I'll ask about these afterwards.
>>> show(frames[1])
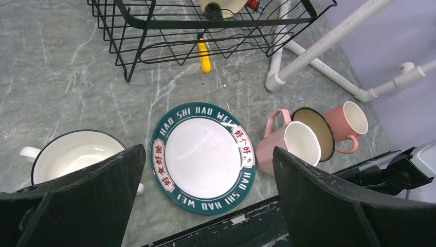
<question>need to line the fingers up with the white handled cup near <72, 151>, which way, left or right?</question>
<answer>That's left.</answer>
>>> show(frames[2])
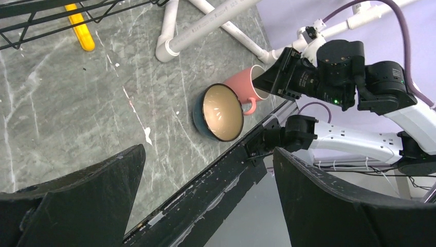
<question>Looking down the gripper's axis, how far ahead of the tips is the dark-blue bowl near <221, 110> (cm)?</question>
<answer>27.3 centimetres forward.</answer>
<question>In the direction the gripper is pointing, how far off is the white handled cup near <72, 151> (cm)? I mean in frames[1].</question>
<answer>The white handled cup near <72, 151>: 7.3 centimetres.</answer>
